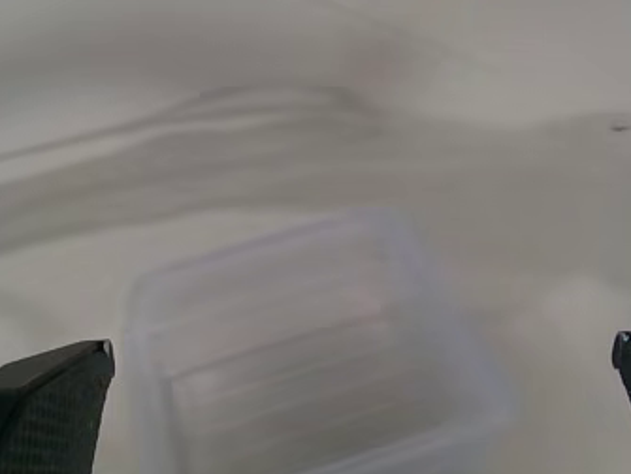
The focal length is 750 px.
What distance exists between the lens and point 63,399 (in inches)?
3.30

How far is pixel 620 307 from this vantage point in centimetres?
25.7

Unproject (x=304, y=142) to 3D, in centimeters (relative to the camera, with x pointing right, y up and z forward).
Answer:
(-0.6, 4.6, 36.7)

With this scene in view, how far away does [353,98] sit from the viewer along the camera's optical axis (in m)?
0.393

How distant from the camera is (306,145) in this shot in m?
0.366

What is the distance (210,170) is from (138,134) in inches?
2.28

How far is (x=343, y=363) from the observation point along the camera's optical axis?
10.22 inches

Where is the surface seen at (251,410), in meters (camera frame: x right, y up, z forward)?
(-0.022, -0.059, 0.249)

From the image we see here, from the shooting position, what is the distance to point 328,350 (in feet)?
0.871

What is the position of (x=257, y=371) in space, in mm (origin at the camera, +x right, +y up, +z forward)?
(-21, -48, 262)

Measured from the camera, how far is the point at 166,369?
0.880 ft

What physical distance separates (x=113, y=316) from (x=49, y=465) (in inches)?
8.71

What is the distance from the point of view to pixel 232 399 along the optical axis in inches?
10.00

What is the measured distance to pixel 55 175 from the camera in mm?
376

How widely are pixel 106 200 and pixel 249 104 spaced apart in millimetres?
96
